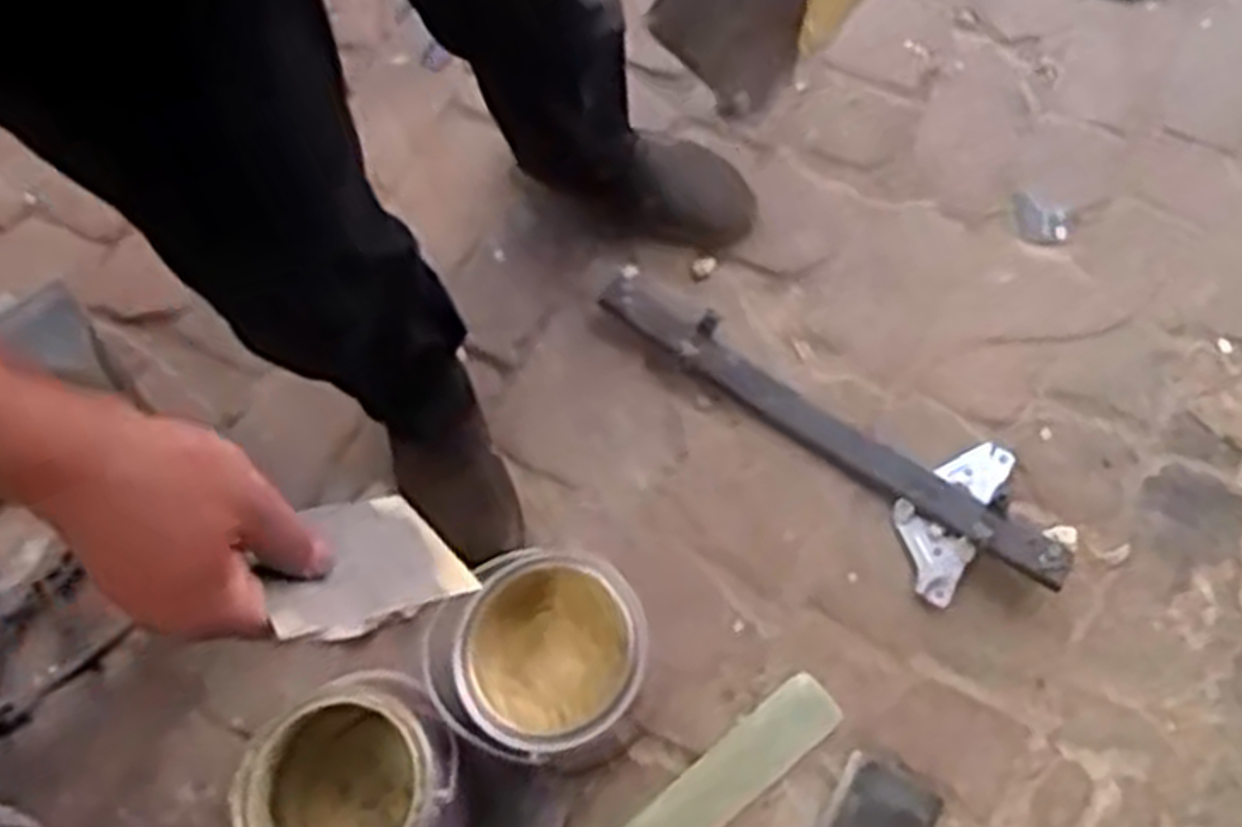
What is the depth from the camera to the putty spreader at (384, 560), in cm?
59.9
